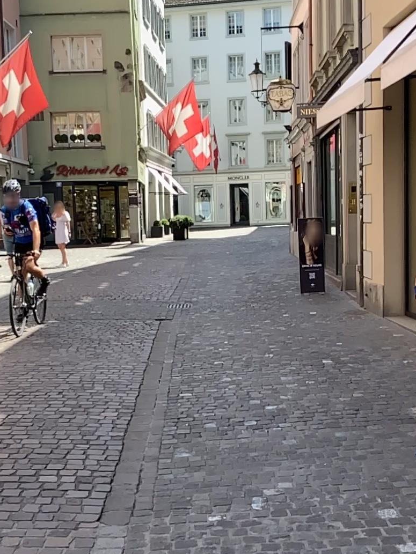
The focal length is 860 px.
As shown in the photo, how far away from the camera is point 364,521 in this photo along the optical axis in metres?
3.92

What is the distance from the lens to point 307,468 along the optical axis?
4707 millimetres

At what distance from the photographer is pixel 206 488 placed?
448cm

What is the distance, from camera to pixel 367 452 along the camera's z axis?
4.92 m

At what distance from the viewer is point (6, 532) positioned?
12.8 feet
